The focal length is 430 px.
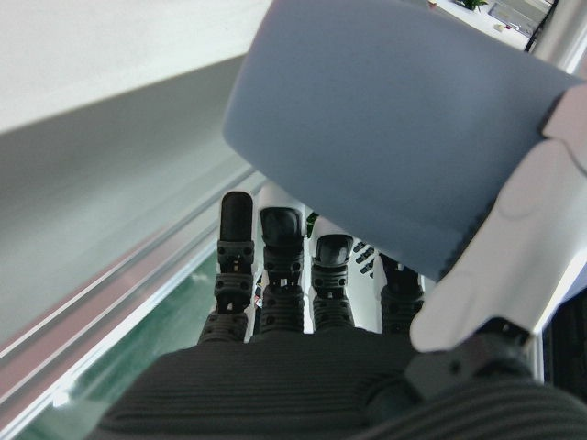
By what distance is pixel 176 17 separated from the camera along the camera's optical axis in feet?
1.457

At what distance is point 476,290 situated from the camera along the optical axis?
0.255ft

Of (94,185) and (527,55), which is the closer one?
(527,55)

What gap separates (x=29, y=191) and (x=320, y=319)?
358 mm

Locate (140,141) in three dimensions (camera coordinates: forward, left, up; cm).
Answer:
(53.5, 19.4, 10.3)

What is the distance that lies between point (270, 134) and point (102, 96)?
378 mm

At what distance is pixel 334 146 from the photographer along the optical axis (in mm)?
102

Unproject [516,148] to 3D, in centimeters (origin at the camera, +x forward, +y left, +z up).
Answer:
(9.1, -4.8, 1.6)

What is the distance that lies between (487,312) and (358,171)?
43mm

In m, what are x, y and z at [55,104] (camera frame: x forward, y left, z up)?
(0.374, 0.211, 0.105)

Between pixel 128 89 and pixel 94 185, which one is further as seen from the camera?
pixel 94 185

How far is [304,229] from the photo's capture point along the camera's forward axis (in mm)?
199

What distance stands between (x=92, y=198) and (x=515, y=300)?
20.88 inches

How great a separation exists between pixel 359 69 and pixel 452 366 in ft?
0.215

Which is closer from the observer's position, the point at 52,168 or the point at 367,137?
the point at 367,137

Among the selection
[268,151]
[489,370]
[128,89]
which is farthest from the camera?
[128,89]

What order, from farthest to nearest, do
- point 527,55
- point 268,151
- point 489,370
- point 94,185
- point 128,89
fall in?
point 94,185 → point 128,89 → point 268,151 → point 527,55 → point 489,370

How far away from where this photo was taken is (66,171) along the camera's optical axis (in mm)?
450

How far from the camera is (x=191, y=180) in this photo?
2.386 ft

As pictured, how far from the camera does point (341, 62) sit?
98mm

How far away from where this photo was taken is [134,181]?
1.905ft

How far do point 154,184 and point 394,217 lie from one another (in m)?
0.581

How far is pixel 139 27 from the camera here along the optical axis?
1.330 feet
